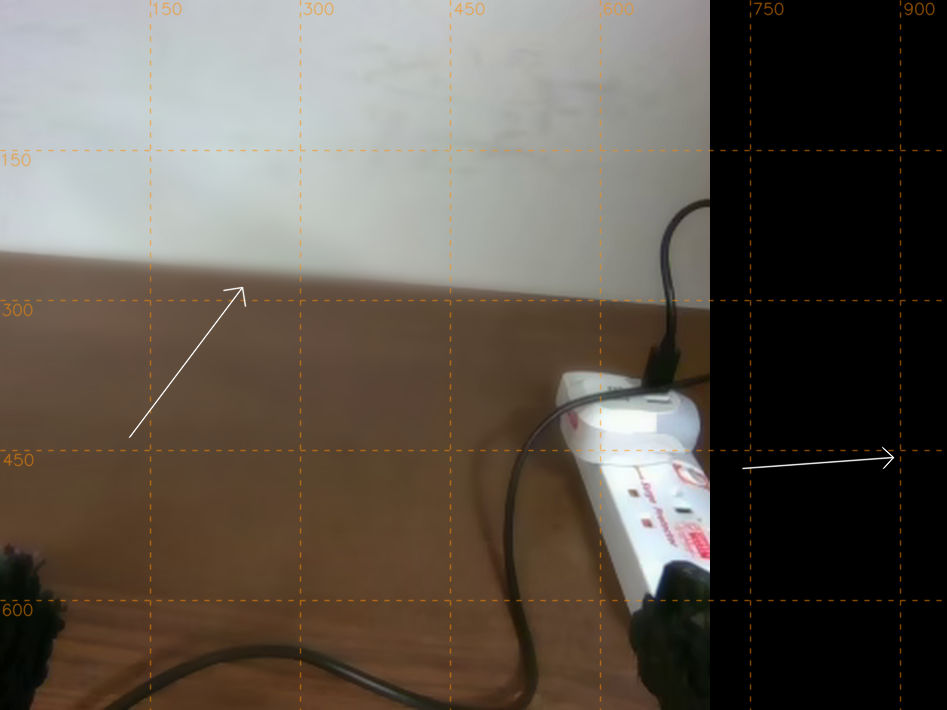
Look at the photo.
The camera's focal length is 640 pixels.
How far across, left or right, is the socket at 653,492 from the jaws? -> 0.159 m right
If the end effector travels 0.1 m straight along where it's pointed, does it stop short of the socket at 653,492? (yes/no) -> yes
